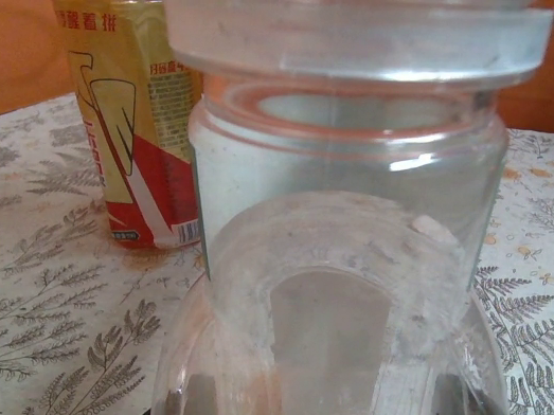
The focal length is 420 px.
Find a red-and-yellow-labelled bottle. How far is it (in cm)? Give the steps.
Pixel: (137, 127)
Opposite edges: (86, 131), (194, 104)
Size in pixels = √((194 − 86)² + (131 − 104)²) = 111 px
Actual size ≈ 5.9 cm
Depth = focal length × actual size / size in pixels = 420 × 5.9 / 111 = 22.3 cm
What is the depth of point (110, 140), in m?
0.22
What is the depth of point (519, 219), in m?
0.32
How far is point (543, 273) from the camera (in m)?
0.26
